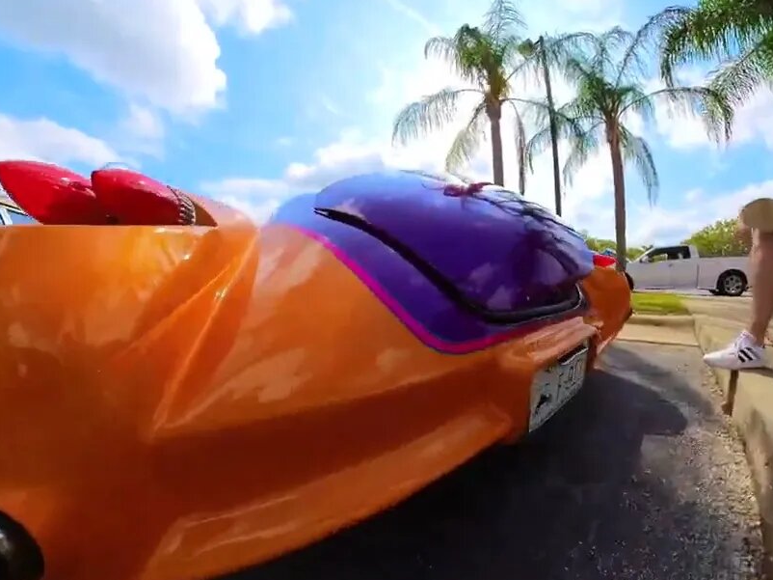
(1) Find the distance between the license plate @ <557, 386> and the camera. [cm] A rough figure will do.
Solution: Estimated at 157 cm.
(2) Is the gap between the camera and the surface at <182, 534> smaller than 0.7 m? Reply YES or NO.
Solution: NO
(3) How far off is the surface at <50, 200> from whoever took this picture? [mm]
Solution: It's 1155 mm away.
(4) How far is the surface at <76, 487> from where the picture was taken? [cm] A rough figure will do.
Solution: The surface at <76, 487> sits about 94 cm away.
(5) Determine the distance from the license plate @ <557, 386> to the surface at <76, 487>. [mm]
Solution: They're about 936 mm apart.
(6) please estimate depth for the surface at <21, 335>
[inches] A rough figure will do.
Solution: Depth: 37 in.
